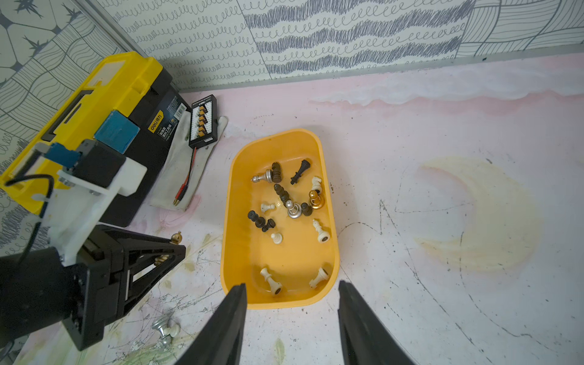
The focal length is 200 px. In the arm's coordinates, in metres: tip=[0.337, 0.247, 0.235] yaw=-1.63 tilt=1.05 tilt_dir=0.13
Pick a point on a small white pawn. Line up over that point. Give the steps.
Small white pawn: pixel (274, 285)
Where the gripper would land: (341, 308)
Error right in the picture ≈ -0.090 m
Error up in the picture ≈ 0.026 m
Picture right, in the arm's axes = (cos(yaw), sin(yaw)) = (cos(-1.63), sin(-1.63)) = (-0.059, -0.998)
Picture up, in the arm's axes = (-sin(yaw), cos(yaw)) = (0.998, -0.059)
Move = error right × picture right + error up × picture up = -0.090 × (-0.059, -0.998) + 0.026 × (0.998, -0.059) = (0.031, 0.088) m
Target = tip + move = (0.337, 0.247) + (0.031, 0.088) = (0.368, 0.335) m
Distance to move = √(0.031² + 0.088²) = 0.093 m
Lined up to begin with (within 0.02 m)? 0.093 ≥ 0.02, so no
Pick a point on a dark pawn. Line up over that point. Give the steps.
Dark pawn: pixel (305, 164)
Where the gripper would land: (341, 308)
Error right in the picture ≈ -0.034 m
Error up in the picture ≈ 0.208 m
Picture right, in the arm's axes = (cos(yaw), sin(yaw)) = (cos(-1.63), sin(-1.63)) = (-0.059, -0.998)
Picture up, in the arm's axes = (-sin(yaw), cos(yaw)) = (0.998, -0.059)
Move = error right × picture right + error up × picture up = -0.034 × (-0.059, -0.998) + 0.208 × (0.998, -0.059) = (0.210, 0.022) m
Target = tip + move = (0.337, 0.247) + (0.210, 0.022) = (0.547, 0.269) m
Distance to move = √(0.210² + 0.022²) = 0.211 m
Lined up to begin with (within 0.02 m)? 0.211 ≥ 0.02, so no
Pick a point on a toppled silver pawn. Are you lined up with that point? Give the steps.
Toppled silver pawn: pixel (169, 332)
Where the gripper would land: (341, 308)
Error right in the picture ≈ -0.276 m
Error up in the picture ≈ -0.031 m
Picture right, in the arm's axes = (cos(yaw), sin(yaw)) = (cos(-1.63), sin(-1.63)) = (-0.059, -0.998)
Picture up, in the arm's axes = (-sin(yaw), cos(yaw)) = (0.998, -0.059)
Move = error right × picture right + error up × picture up = -0.276 × (-0.059, -0.998) + (-0.031) × (0.998, -0.059) = (-0.015, 0.277) m
Target = tip + move = (0.337, 0.247) + (-0.015, 0.277) = (0.322, 0.524) m
Distance to move = √((-0.015)² + 0.277²) = 0.277 m
Lined up (within 0.02 m)? 0.277 ≥ 0.02, so no
